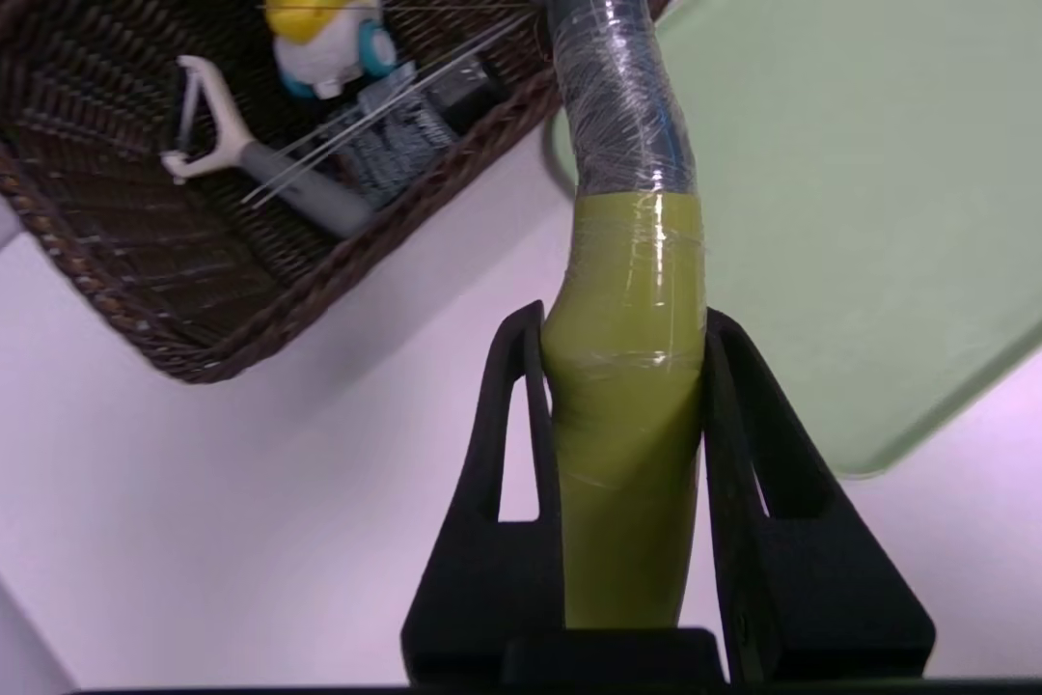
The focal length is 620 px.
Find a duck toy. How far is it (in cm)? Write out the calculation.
Pixel: (332, 40)
Edges: (274, 49), (396, 49)
Span in the image = 396 - 274 = 122 px
Real span ≈ 5.6 cm
Depth = focal length * real span / span in the image = 620 * 5.6 / 122 = 28.5 cm
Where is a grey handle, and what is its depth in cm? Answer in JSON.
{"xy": [319, 199], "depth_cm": 31.4}
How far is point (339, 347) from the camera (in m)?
0.37
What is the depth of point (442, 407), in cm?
36.6
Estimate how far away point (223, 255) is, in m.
0.35
